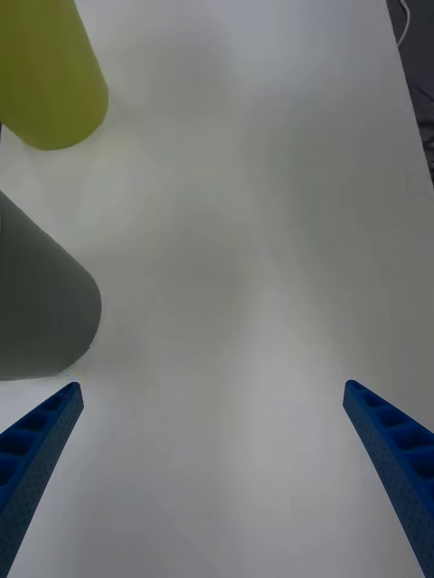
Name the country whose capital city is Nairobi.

Kenya

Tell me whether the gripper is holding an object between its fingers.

No, it isn't.

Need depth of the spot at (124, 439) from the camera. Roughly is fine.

16 inches

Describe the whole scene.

A gripper with two blue ridged fingers is open above a smooth white surface. On the left stand two rounded objects, one yellow-green and one grey, both partly cut off by the edge of the photo. A dark area with a thin pale cable shows beyond the surface at the top right.

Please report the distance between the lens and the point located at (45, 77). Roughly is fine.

16 inches

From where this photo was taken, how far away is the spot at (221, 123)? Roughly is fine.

20 inches

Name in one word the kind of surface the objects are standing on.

Table

